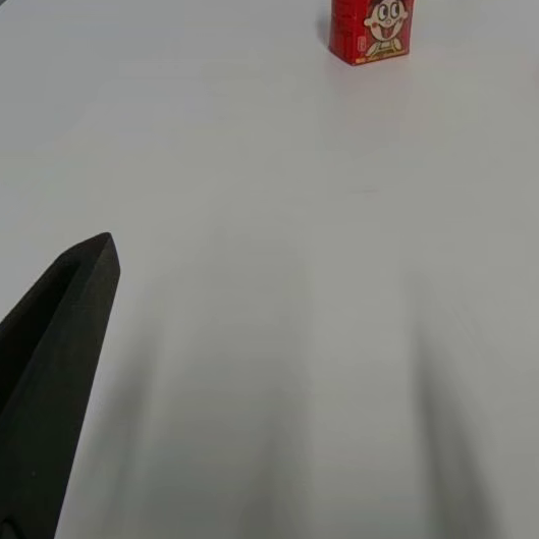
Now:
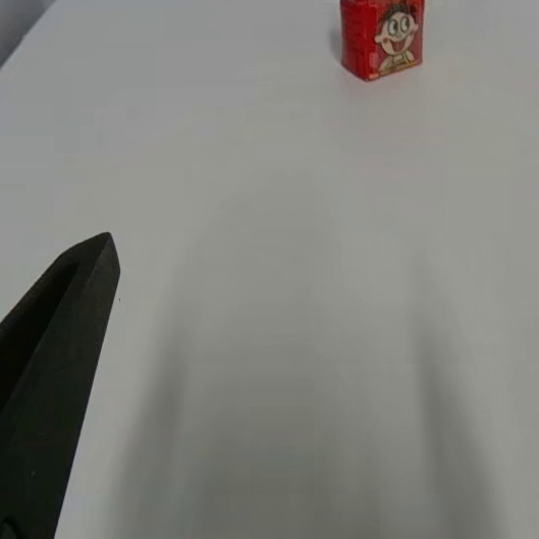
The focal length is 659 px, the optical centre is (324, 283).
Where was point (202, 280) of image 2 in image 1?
[176, 237]
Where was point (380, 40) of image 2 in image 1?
[369, 24]
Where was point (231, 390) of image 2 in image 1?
[202, 343]
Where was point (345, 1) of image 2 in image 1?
out of view
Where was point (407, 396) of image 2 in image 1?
[387, 358]
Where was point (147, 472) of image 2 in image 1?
[106, 419]
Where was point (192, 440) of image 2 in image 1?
[157, 390]
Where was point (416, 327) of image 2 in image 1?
[398, 293]
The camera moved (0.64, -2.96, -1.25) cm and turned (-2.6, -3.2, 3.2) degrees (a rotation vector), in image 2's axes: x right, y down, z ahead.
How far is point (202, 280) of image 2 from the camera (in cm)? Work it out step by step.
Same point in image 1: (176, 237)
Lens distortion: small
Corrected for the turn = (176, 237) rotated by (2.6, 3.2, -3.2) degrees = (211, 215)
Parallax in y = 215 - 280 = -65 px
Pixels from centre = 215 - 283 = -68 px
Depth = (focal length · move down - pixels from centre · move ahead) / parallax = (659 · (-2.96) - (-68) · (-1.25)) / (-65) = (-1950.64 - 85) / (-65) = -2035.64 / (-65) = 31.3 cm
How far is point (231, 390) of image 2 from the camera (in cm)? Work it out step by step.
Same point in image 1: (202, 343)
Lens distortion: small
Corrected for the turn = (202, 343) rotated by (2.6, 3.2, -3.2) degrees = (243, 318)
Parallax in y = 318 - 390 = -72 px
Pixels from centre = 318 - 283 = 35 px
Depth = (focal length · move down - pixels from centre · move ahead) / parallax = (659 · (-2.96) - 35 · (-1.25)) / (-72) = (-1950.64 - (-43.75)) / (-72) = -1906.89 / (-72) = 26.5 cm
